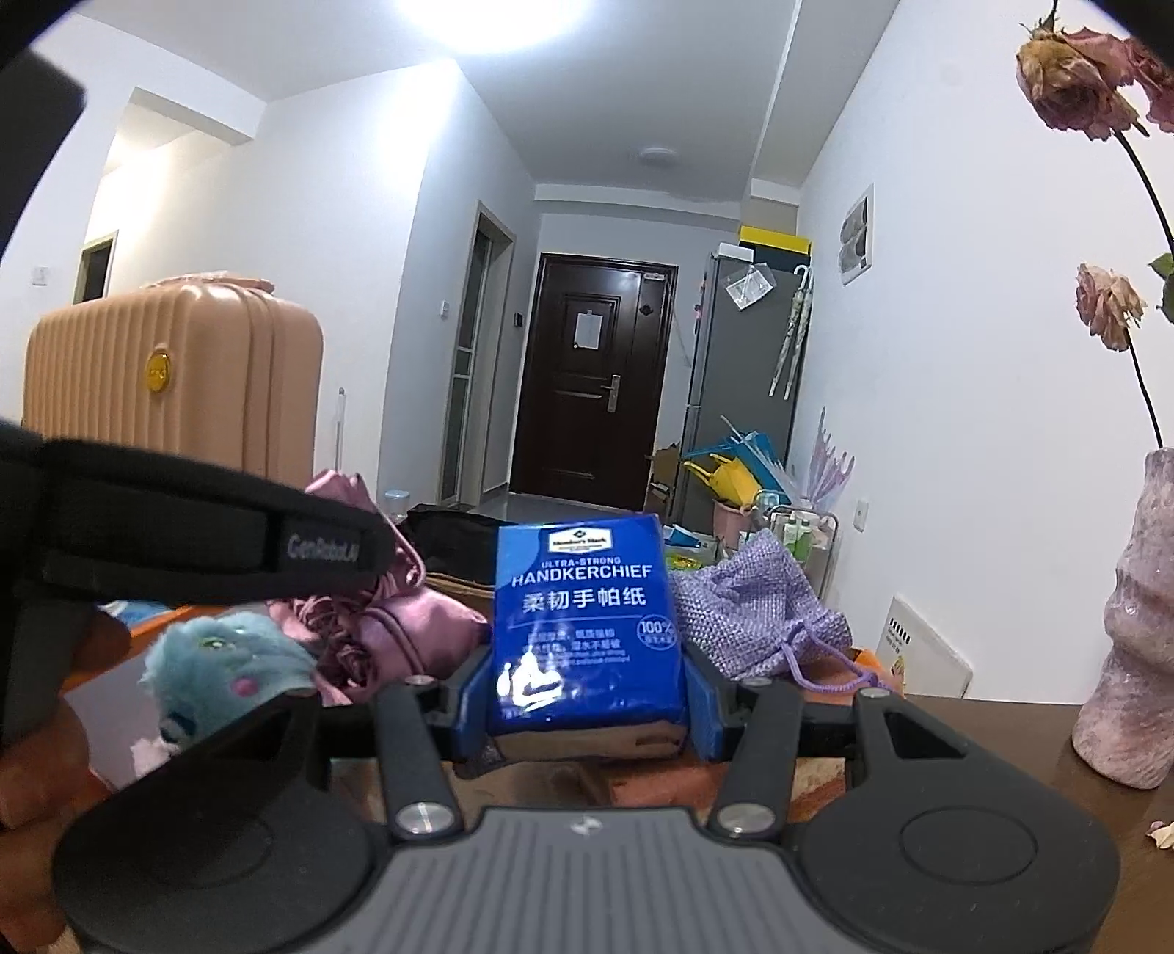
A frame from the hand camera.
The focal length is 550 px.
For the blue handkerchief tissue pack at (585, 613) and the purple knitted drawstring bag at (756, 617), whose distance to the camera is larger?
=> I'd go with the purple knitted drawstring bag.
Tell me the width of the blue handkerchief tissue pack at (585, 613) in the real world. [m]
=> I'd estimate 0.046m.
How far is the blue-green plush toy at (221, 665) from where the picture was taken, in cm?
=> Roughly 14.1cm.
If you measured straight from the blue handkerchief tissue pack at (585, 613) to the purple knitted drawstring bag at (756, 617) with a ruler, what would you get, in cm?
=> It comes to 6.3cm.
